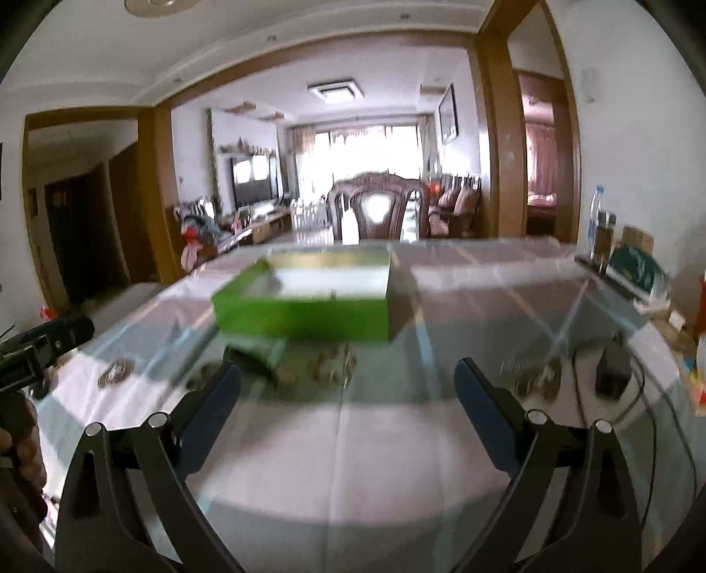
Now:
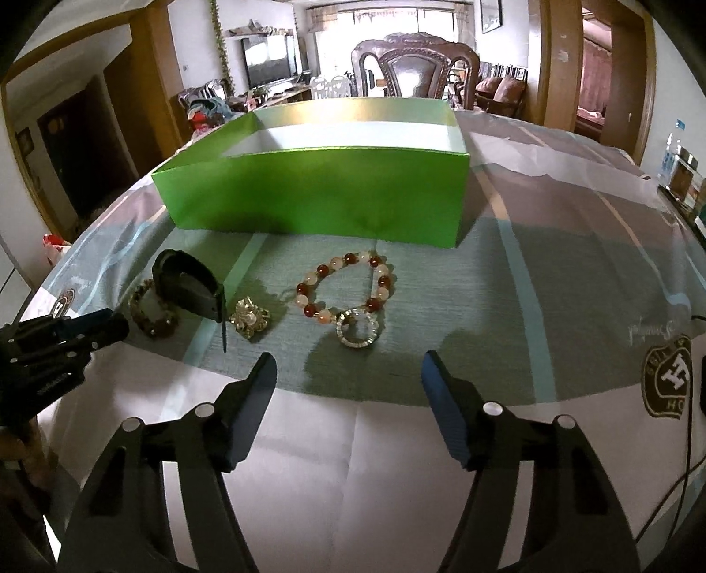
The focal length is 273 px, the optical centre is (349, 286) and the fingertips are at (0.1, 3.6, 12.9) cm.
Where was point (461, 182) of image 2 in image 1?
[386, 313]
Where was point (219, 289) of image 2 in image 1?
[267, 368]
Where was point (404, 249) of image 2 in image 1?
[362, 345]
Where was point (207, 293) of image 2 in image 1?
[260, 370]
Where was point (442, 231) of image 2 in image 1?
[380, 336]
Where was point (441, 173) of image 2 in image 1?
[374, 307]
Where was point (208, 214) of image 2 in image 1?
[243, 327]
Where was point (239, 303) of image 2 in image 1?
[281, 370]
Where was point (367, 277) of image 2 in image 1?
[343, 358]
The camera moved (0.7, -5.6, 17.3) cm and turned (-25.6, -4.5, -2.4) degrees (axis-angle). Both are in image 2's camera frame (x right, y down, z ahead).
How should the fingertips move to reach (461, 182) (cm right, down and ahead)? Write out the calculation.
In image 1: (386, 313)
Lens distortion: too large to triangulate
Estimated depth ≈ 14.4 cm
Right of the camera ≈ 6.7 cm
Down from the camera ≈ -6.2 cm
Offset = (right, down, depth) - fingertips = (6.7, -6.2, 14.4) - (0.1, 3.6, 12.9) = (6.6, -9.8, 1.5) cm
Between the fingers? no
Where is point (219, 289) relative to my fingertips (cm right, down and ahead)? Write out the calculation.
In image 1: (267, 368)
Lens distortion: small
Corrected for the turn = (267, 368) rotated by (25.6, 4.5, 2.4) degrees = (291, 240)
Disparity in x = 291 - 219 = 72 px
Pixels from centre = 291 - 349 = -58 px
Depth = (focal length × move right - pixels from centre × move ahead) / disparity = (273 × 0.7 - (-58) × 17.3) / 72 = (191.1 - (-1003.4)) / 72 = 1194.5 / 72 = 16.6 cm
Right of the camera ≈ -8.7 cm
Down from the camera ≈ 0.2 cm
Offset = (right, down, depth) - fingertips = (-8.7, 0.2, 16.6) - (0.1, 3.6, 12.9) = (-8.8, -3.4, 3.7) cm
Between the fingers? no
